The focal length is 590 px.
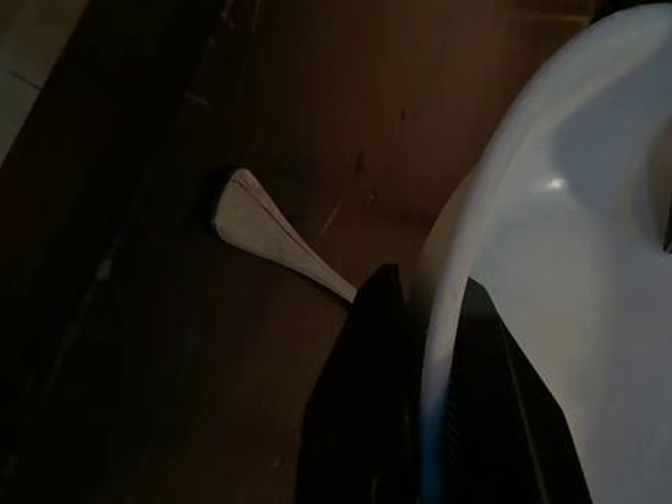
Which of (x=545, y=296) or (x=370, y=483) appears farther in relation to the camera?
(x=545, y=296)

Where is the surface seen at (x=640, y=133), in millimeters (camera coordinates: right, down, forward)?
(63, -25, 119)

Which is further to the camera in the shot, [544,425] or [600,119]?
[600,119]

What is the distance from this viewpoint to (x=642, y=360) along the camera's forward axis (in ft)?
0.45

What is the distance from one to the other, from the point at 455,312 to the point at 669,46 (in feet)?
0.23

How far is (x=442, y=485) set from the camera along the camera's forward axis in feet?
0.24

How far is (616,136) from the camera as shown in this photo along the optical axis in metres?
0.12

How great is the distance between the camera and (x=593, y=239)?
0.13 m

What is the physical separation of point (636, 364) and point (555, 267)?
0.03 meters

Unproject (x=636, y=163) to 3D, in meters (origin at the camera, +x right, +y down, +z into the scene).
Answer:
(0.065, -0.019, 0.124)

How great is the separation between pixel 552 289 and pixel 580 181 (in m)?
0.02

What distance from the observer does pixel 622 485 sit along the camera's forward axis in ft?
0.43

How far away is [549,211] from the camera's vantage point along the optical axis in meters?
0.12

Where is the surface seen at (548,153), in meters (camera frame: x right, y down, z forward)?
(0.041, -0.019, 0.111)

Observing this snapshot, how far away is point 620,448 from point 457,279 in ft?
0.29

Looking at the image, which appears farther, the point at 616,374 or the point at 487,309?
the point at 616,374

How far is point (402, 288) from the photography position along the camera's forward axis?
0.09m

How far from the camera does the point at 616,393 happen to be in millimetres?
134

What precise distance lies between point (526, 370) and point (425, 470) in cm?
1.7

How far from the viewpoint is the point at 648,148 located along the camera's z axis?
122 millimetres

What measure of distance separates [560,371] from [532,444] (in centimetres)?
6.7
